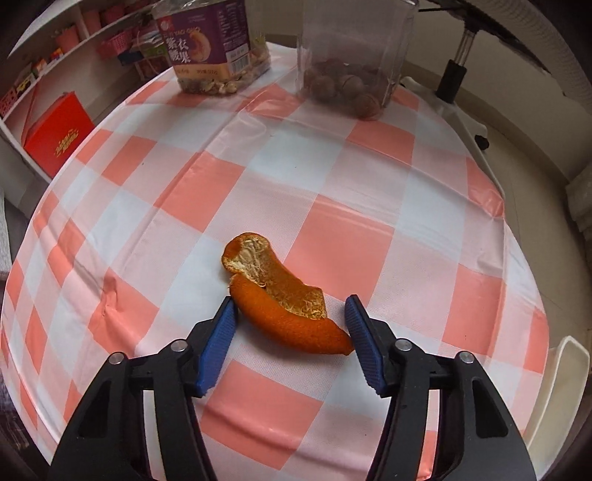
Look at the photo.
Seen from the camera, point (478, 224) lies at a depth of 13.3 centimetres.
The depth at point (108, 141) is 19.2 centimetres.
The distance separating point (345, 337) and point (430, 227) is roughly 9.6 centimetres.
